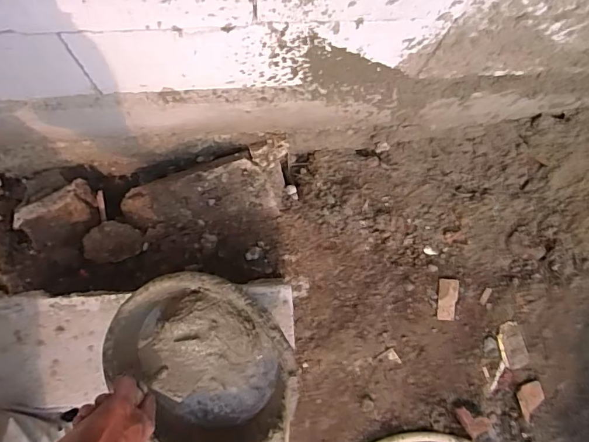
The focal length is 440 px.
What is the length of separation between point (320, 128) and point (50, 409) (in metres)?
0.763

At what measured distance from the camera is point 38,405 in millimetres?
785

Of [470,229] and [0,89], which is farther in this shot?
[470,229]

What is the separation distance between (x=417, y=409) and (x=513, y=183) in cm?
55.7

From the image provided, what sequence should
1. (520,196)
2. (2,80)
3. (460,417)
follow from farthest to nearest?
(520,196), (460,417), (2,80)

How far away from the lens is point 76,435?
0.509 metres

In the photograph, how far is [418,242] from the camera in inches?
40.66

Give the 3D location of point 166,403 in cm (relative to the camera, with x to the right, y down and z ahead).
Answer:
(-20.0, 28.5, 69.4)

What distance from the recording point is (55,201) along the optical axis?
964 millimetres

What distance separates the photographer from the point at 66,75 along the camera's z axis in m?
0.724

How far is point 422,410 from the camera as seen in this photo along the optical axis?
96.1cm

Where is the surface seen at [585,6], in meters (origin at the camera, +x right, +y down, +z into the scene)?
(0.432, -0.318, 0.659)

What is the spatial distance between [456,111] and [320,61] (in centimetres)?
35.9

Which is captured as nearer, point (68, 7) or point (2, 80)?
point (68, 7)

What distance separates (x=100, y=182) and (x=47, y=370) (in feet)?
1.601

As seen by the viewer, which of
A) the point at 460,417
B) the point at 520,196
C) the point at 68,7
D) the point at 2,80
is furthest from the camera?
the point at 520,196

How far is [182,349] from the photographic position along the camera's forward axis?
628mm

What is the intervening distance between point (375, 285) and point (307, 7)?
61.5 cm

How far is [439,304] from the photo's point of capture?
1004mm

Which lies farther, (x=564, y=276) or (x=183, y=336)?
(x=564, y=276)

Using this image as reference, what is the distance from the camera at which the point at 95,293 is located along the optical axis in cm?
81.7

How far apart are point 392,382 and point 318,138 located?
0.567 m

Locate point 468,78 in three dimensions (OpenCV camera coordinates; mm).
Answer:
(330, -270, 840)
